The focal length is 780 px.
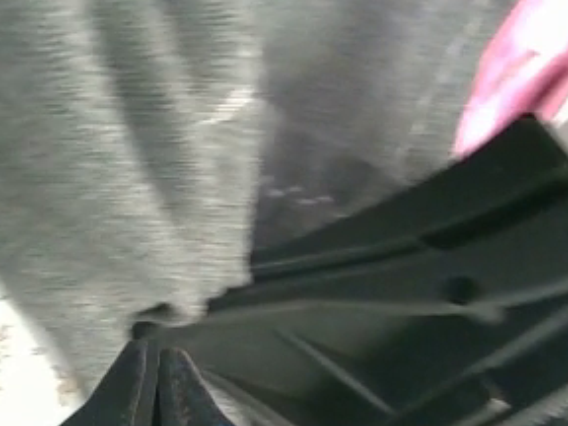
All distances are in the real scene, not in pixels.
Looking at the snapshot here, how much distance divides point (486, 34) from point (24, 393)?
24.5 cm

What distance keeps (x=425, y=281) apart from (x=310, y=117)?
0.223 ft

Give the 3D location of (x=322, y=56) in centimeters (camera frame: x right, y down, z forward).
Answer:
(1.0, -4.5, 23.1)

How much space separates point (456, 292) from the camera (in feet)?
0.66

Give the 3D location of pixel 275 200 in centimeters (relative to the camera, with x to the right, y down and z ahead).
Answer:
(-0.3, -0.4, 24.2)

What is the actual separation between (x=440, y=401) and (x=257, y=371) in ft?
0.17

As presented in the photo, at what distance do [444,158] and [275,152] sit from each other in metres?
0.15

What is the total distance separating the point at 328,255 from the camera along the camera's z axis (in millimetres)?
204

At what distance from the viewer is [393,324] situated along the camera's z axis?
8.29 inches

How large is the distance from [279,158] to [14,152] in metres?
0.12

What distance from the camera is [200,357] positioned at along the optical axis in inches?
7.71

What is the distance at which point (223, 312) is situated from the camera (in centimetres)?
18.6

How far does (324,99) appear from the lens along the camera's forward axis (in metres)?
0.25

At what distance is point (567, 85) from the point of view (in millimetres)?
485

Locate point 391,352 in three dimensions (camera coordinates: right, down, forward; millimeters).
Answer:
(29, 38, 217)

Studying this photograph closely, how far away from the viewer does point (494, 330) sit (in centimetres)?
21.0

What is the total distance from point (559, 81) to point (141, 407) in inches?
17.11

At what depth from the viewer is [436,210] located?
21.4cm
